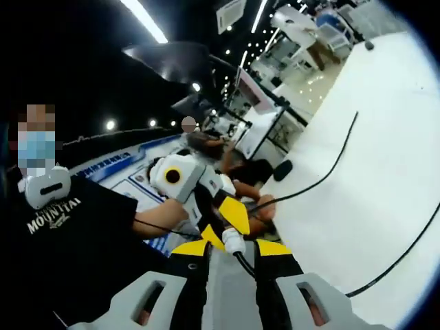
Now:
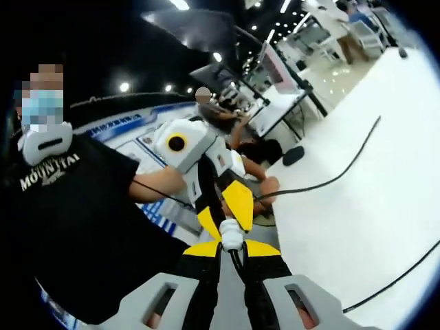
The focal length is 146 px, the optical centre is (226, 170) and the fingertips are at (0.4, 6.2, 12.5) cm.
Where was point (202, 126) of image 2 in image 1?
[192, 159]
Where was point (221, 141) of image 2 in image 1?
[211, 168]
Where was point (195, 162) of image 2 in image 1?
[191, 191]
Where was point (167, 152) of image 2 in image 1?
[165, 185]
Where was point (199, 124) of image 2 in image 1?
[189, 157]
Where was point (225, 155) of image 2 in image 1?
[216, 179]
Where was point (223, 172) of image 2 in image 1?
[216, 193]
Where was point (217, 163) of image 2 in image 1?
[210, 187]
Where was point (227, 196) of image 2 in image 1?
[223, 210]
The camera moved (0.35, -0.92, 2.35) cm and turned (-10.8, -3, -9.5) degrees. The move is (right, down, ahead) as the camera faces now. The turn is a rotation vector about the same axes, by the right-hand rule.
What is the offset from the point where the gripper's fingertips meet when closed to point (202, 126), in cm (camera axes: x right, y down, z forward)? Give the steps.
Same point in image 1: (192, 159)
Lens distortion: small
With the camera's turn undone = (192, 159) rotated by (10.8, 3, 9.5) degrees = (204, 126)
Disparity in x = 204 - 202 = 2 px, too small to triangulate
Depth: about 18.5 cm
Right of the camera: about -3.2 cm
Down from the camera: about -5.8 cm
Offset = (right, down, depth) - fingertips = (-3.2, -5.8, 18.5) - (0.4, 6.2, 12.5) = (-3.6, -12.0, 6.0) cm
Is that point where the fingertips would close? no
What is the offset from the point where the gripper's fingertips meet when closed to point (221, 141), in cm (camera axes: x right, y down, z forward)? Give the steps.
Same point in image 1: (211, 168)
Lens distortion: small
With the camera's turn undone = (211, 168) rotated by (10.8, 3, 9.5) degrees = (221, 138)
Disparity in y = 138 - 141 = -3 px, too small to triangulate
Depth: about 19.2 cm
Right of the camera = (x - centre x) * depth / focal length = (221 - 226) * 19.2 / 146 = -0.7 cm
Down from the camera = (y - centre y) * depth / focal length = (141 - 170) * 19.2 / 146 = -3.8 cm
Offset = (right, down, depth) - fingertips = (-0.7, -3.8, 19.2) - (0.4, 6.2, 12.5) = (-1.1, -10.0, 6.7) cm
Is that point where the fingertips would close? no
